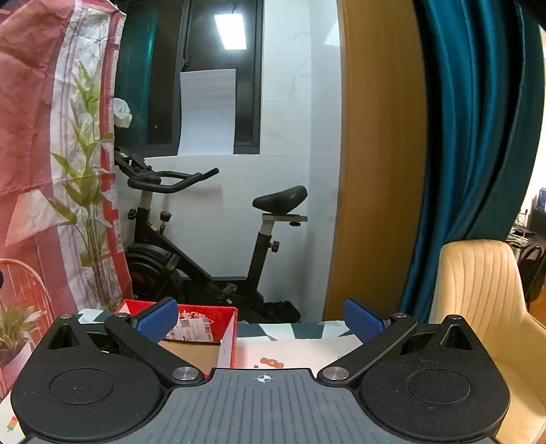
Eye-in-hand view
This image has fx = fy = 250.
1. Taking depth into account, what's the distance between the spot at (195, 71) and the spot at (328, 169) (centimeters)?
It comes to 105.7 centimeters.
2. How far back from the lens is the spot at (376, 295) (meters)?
Roughly 0.974 meters.
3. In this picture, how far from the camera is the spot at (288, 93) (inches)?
Around 50.6 inches.
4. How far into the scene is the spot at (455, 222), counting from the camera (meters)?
0.612 meters from the camera.
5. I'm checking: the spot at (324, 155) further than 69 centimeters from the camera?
yes
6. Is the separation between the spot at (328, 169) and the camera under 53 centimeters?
no
